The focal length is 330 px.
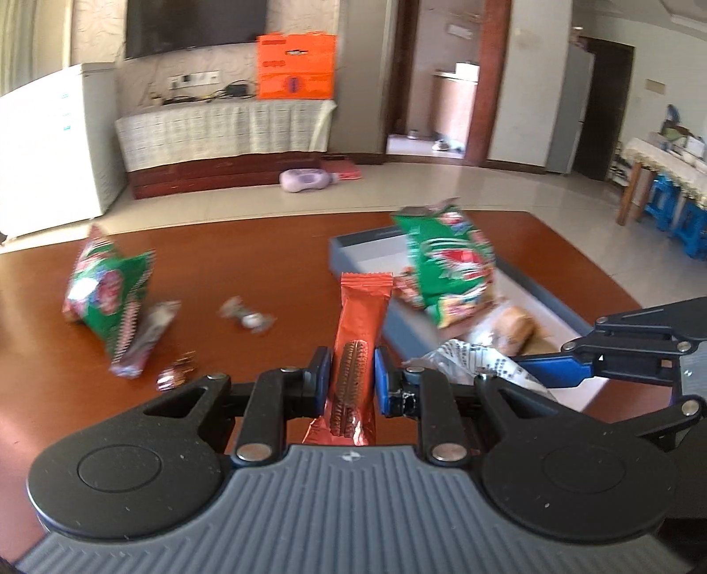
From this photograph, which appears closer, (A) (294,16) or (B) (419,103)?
(A) (294,16)

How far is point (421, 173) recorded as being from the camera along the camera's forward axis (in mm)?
2269

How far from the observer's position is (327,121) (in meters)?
1.689

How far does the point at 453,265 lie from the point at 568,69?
3445mm

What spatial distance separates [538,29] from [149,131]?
311.4cm

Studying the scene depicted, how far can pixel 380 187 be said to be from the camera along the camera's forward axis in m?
1.939

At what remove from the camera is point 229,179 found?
1.763 metres

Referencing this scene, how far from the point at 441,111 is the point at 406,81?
20.24 inches

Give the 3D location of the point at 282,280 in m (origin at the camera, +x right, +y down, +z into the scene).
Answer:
(-0.083, 0.006, 0.378)

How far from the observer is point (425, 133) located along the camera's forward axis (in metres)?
3.528

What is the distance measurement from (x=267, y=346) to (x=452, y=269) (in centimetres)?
18.3

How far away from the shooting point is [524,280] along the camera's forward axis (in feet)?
1.125

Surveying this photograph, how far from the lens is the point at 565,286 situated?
411mm

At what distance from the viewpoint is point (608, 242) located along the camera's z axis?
68.94 inches

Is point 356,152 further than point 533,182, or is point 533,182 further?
point 533,182

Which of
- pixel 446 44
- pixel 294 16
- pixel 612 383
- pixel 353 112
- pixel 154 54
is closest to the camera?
pixel 612 383

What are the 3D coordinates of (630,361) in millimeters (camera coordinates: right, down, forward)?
(131, 41, 110)

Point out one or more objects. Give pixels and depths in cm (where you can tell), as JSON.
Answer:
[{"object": "grey tray", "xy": [354, 254]}, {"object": "small wrapped candy", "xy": [250, 315], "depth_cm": 30.7}, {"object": "green chip bag", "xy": [446, 260], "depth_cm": 28.6}, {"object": "orange-red snack bar", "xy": [359, 335], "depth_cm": 16.2}, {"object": "clear wrapper", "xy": [150, 335]}]
